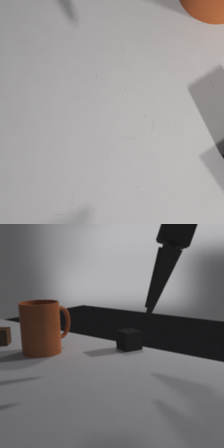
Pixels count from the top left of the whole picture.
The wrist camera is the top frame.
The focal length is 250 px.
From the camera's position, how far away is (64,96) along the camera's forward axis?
0.27 meters

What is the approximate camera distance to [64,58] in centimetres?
27.6

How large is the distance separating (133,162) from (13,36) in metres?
0.19

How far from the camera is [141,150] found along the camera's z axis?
0.26 metres

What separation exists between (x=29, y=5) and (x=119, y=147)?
18.6cm

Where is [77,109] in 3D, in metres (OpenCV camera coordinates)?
(-0.036, -0.002, 0.266)

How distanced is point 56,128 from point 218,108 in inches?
6.64

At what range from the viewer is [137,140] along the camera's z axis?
25.7cm

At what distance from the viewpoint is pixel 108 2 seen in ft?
0.93

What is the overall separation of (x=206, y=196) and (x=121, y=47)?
0.580 feet

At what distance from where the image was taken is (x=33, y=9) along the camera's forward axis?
0.940 ft

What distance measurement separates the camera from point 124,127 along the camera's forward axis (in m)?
0.26

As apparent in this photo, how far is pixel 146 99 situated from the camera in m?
0.26

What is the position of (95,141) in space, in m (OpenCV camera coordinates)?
(-0.017, 0.030, 0.260)

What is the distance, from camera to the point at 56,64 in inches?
10.84

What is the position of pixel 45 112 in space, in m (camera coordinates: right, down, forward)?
(-0.069, 0.000, 0.268)
